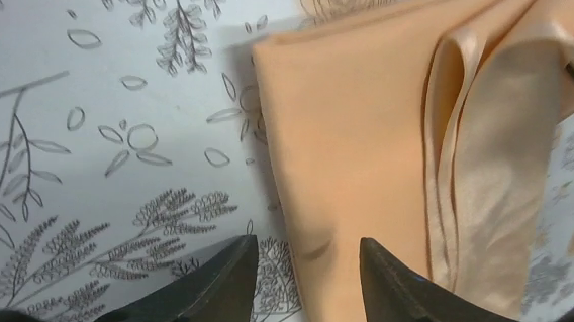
Question: is the gripper right of the napkin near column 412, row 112
True or false?
Answer: false

Question: Would moving the gripper 0.87 inches in its pointing direction leave it still before the napkin? True or false?
Answer: true

